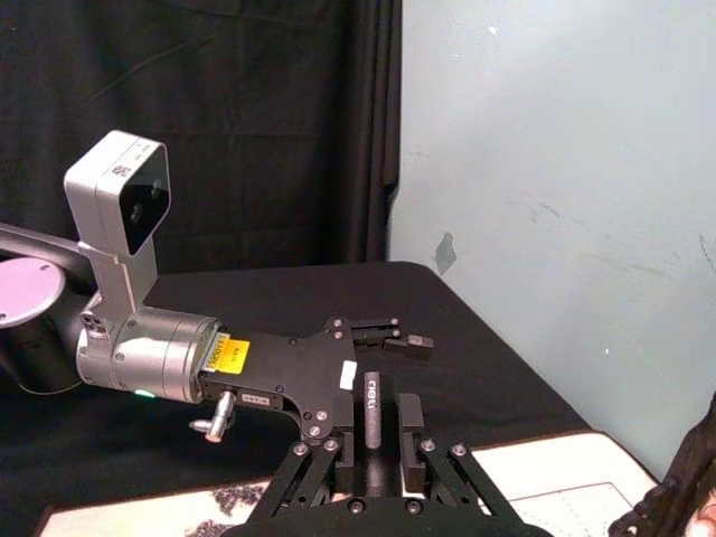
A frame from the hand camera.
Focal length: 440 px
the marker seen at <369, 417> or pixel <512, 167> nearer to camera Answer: the marker seen at <369, 417>
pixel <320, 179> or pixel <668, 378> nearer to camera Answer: pixel <668, 378>
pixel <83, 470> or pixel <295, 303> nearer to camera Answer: pixel <83, 470>
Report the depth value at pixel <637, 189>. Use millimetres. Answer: 380 mm
